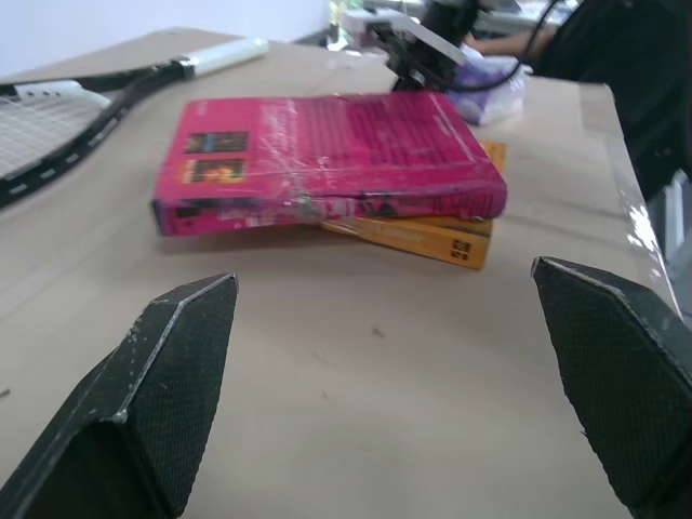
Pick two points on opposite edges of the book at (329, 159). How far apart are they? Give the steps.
True span ≈ 23.1 cm
Edge pixels: (160, 169), (484, 151)
Span in the image = √((484 − 160)² + (169 − 151)²) = 324 px
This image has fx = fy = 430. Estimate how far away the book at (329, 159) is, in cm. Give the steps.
Distance = focal length × true span / span in the image = 430 × 23.1 / 324 = 30.7 cm
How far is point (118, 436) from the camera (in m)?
0.056
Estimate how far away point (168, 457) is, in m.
0.064
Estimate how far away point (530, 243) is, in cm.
31.1
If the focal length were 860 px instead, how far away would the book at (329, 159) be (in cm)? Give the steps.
Distance = focal length × true span / span in the image = 860 × 23.1 / 324 = 61.3 cm
